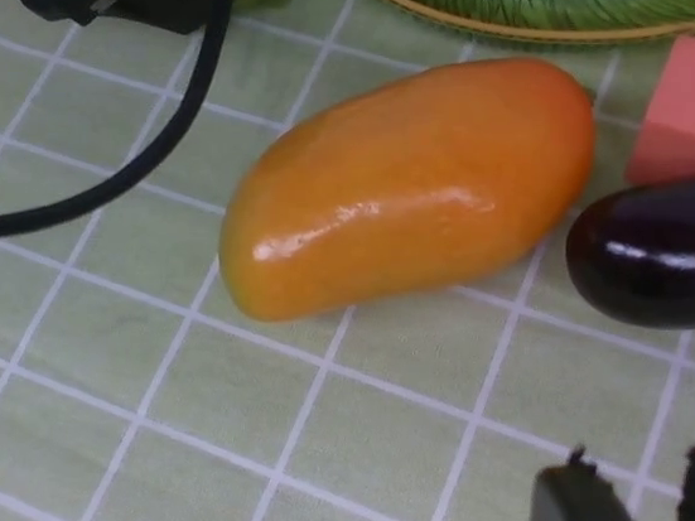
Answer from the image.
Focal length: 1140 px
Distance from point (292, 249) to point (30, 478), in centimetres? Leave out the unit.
10.9
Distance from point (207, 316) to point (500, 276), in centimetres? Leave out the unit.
9.4
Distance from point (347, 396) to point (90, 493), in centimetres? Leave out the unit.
8.4
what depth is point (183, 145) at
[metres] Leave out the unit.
0.402
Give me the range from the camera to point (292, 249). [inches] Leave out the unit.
12.9
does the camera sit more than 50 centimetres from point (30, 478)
no
